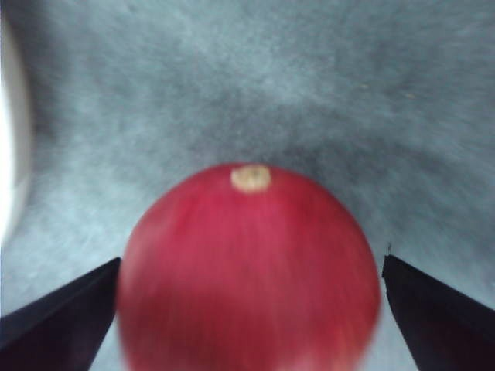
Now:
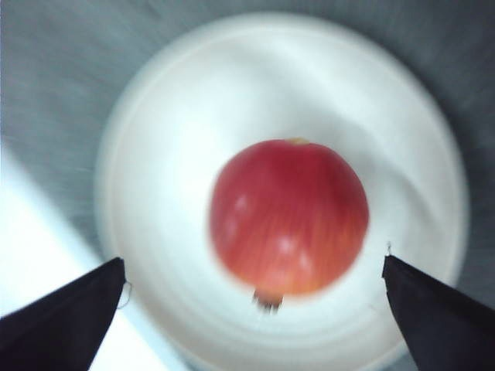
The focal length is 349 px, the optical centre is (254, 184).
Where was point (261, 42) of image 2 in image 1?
out of view
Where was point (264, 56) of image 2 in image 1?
out of view
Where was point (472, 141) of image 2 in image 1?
out of view
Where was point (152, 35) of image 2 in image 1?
out of view
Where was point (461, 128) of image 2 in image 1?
out of view
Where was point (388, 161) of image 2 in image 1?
out of view
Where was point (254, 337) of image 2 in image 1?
out of view
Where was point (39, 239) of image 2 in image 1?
out of view
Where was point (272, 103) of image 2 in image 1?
out of view
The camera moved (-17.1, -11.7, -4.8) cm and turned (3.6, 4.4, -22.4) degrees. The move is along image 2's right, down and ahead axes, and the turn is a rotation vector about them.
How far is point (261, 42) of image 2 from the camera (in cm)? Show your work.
Same point in image 1: out of view, so can't triangulate
Depth ≈ 17.9 cm
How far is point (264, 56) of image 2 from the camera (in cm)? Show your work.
Same point in image 1: out of view, so can't triangulate
Depth ≈ 18.3 cm
